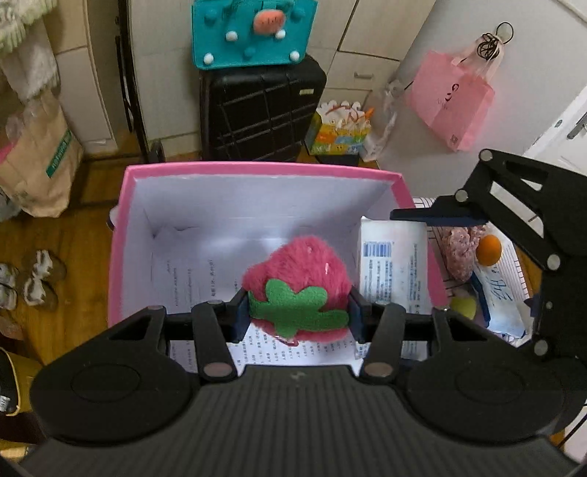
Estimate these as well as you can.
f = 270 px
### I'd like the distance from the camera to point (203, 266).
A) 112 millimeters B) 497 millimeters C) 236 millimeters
C

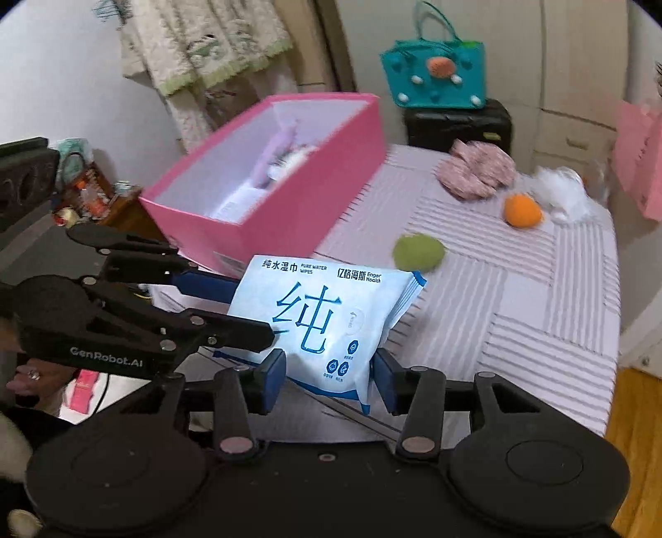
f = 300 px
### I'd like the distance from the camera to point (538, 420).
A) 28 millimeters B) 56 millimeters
B

